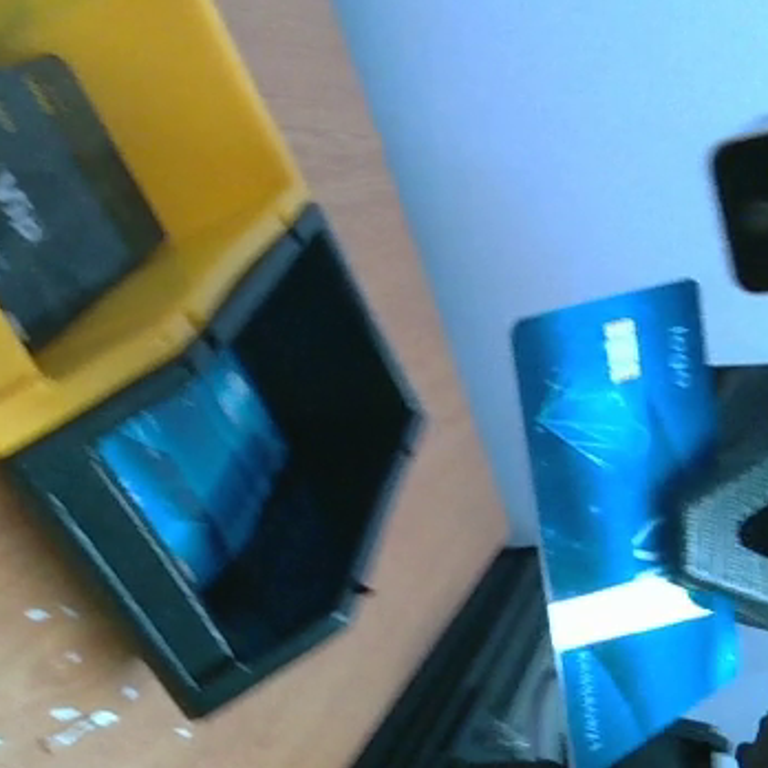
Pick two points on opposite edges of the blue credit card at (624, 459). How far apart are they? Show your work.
True span ≈ 8.6 cm
Endpoints: (604, 301), (659, 734)
Apparent span = √((659 - 604)² + (734 - 301)²) = 436 px
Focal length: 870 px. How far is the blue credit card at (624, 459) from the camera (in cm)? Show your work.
Distance from the camera = focal length · true span / apparent span = 870 · 8.6 / 436 = 17.2 cm
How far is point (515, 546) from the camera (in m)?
0.746
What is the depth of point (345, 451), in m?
0.425
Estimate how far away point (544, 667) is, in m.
0.708
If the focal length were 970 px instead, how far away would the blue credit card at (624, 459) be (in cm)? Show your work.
Distance from the camera = focal length · true span / apparent span = 970 · 8.6 / 436 = 19.1 cm
